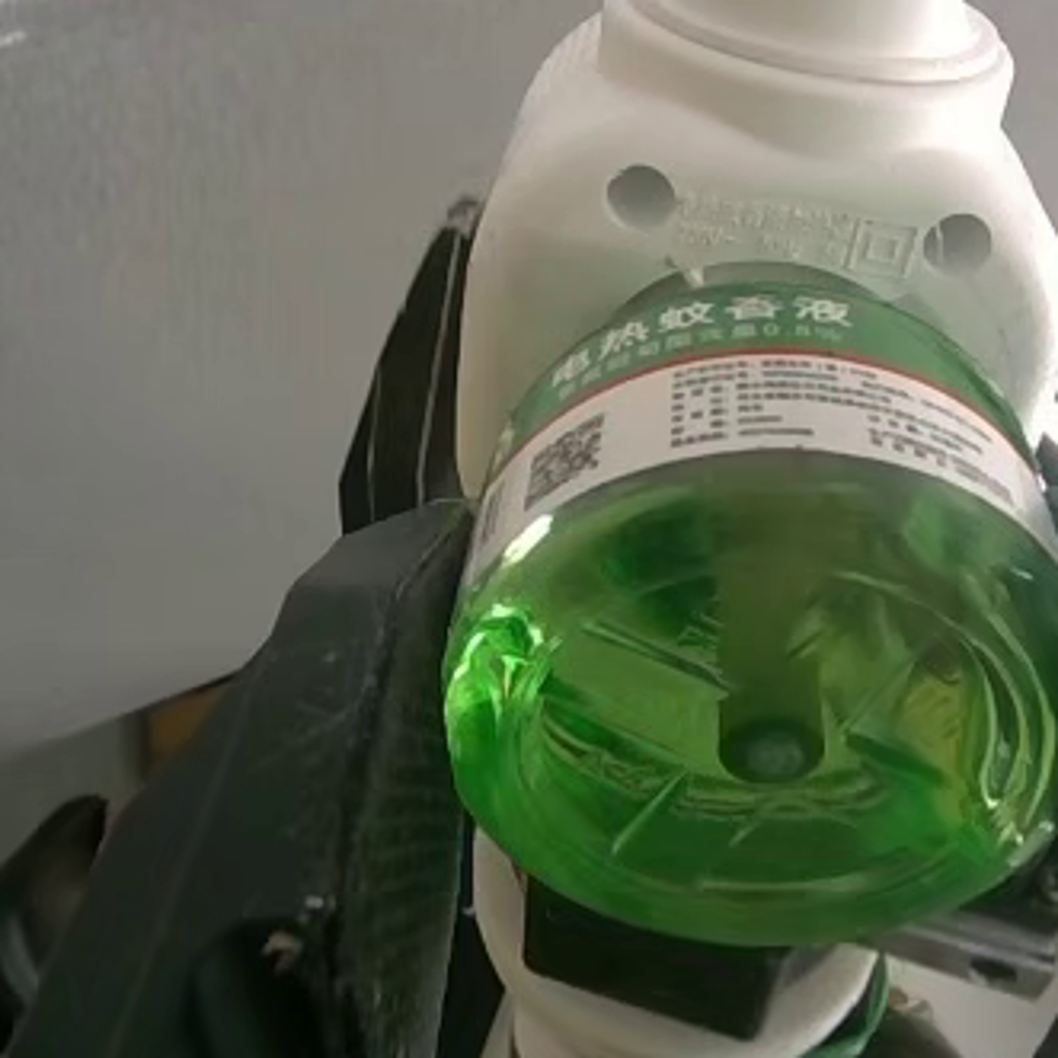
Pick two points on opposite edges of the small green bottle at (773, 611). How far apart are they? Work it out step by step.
True size ≈ 4.5 cm
Edges: (773, 279), (773, 944)
Apparent size = 944 - 279 = 665 px
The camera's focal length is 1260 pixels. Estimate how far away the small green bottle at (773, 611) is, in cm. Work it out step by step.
Distance from the camera = focal length × true size / apparent size = 1260 × 4.5 / 665 = 8.5 cm
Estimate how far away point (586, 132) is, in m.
0.094
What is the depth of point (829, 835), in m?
0.083
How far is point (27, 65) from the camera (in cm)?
61.7
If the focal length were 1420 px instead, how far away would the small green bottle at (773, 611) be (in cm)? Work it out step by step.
Distance from the camera = focal length × true size / apparent size = 1420 × 4.5 / 665 = 9.6 cm
